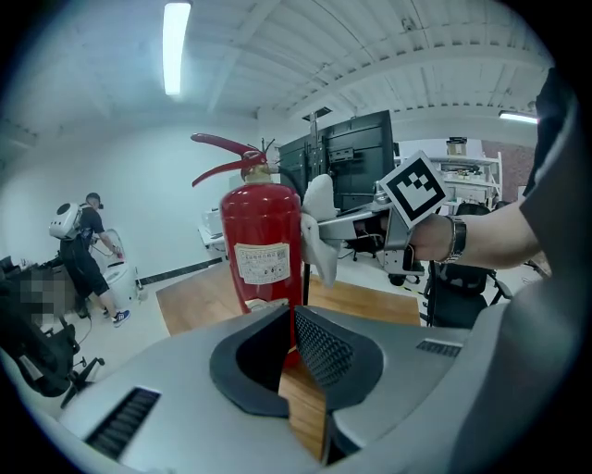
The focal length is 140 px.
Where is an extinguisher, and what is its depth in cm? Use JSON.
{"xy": [262, 250], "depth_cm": 17.2}
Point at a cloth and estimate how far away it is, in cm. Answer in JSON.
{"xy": [320, 200], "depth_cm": 21.9}
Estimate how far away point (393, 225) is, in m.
0.14
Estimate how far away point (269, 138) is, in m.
2.37
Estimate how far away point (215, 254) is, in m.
2.29
